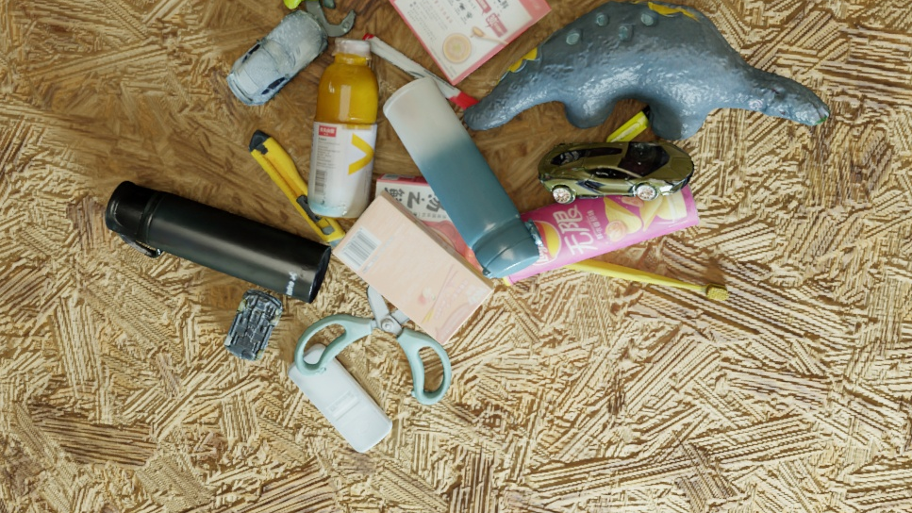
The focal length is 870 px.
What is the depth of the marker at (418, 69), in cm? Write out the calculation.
Edges: (363, 38), (471, 106)
Actual size across the line of sight ≈ 13.7 cm
Size in the image = √((471 - 363)² + (106 - 38)²) = 128 px
Distance from the camera = focal length · actual size / size in the image = 870 · 13.7 / 128 = 93.1 cm
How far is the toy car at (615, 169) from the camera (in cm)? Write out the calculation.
Edges: (538, 174), (694, 169)
Actual size across the line of sight ≈ 15.9 cm
Size in the image = √((694 - 538)² + (174 - 169)²) = 156 px
Distance from the camera = focal length · actual size / size in the image = 870 · 15.9 / 156 = 88.7 cm
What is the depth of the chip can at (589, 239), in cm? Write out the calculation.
Edges: (505, 279), (698, 218)
Actual size across the line of sight ≈ 21.3 cm
Size in the image = √((698 - 505)² + (279 - 218)²) = 202 px
Distance from the camera = focal length · actual size / size in the image = 870 · 21.3 / 202 = 91.7 cm
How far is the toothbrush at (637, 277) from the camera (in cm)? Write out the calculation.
Edges: (572, 263), (728, 295)
Actual size across the line of sight ≈ 17.4 cm
Size in the image = √((728 - 572)² + (295 - 263)²) = 159 px
Distance from the camera = focal length · actual size / size in the image = 870 · 17.4 / 159 = 95.2 cm
